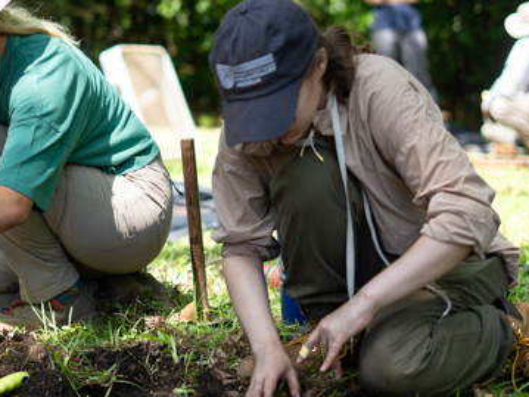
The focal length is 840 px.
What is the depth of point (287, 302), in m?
2.451
